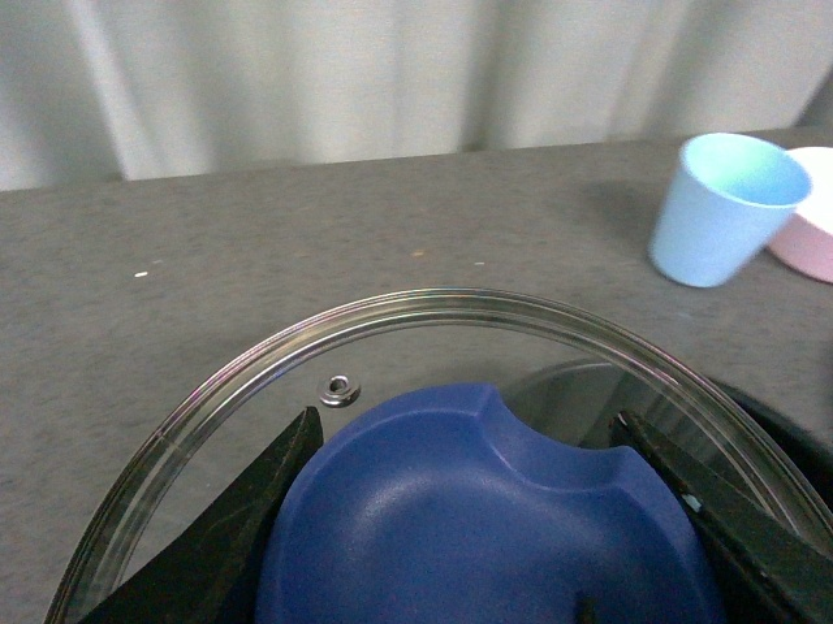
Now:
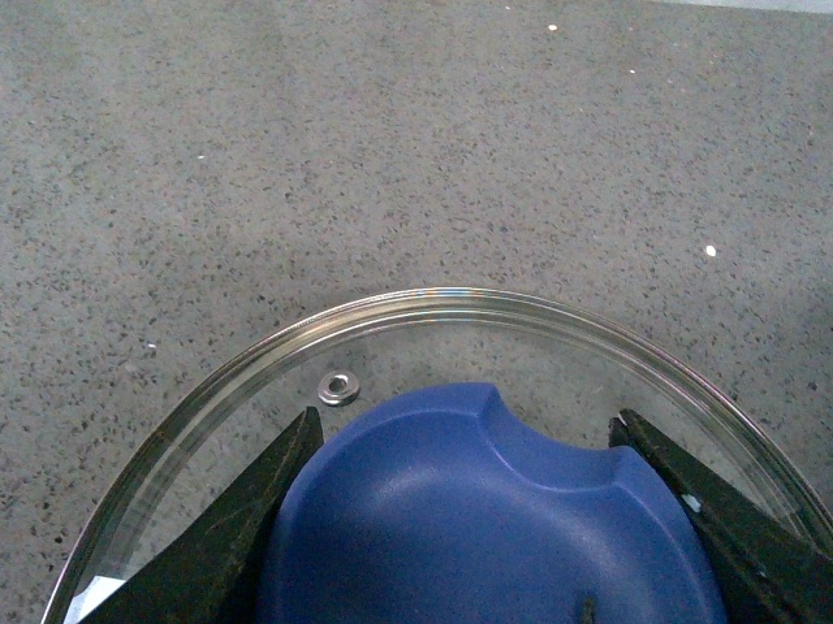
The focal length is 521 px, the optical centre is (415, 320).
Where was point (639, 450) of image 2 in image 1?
on the gripper
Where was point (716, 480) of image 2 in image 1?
on the gripper
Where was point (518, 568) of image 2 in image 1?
moved
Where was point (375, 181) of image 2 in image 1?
[28, 404]
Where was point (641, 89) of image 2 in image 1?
[268, 257]
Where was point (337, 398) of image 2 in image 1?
moved
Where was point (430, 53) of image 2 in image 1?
[97, 256]
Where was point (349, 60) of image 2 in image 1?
[22, 277]
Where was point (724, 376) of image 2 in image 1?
hidden
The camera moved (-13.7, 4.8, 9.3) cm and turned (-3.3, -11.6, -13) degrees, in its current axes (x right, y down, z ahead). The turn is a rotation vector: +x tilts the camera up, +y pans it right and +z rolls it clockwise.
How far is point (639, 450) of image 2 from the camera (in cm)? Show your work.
In image 1: it moves with the camera, so can't triangulate
Depth by eye ≈ 8.8 cm
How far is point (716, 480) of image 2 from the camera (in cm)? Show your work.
In image 1: it moves with the camera, so can't triangulate
Depth by eye ≈ 7.8 cm
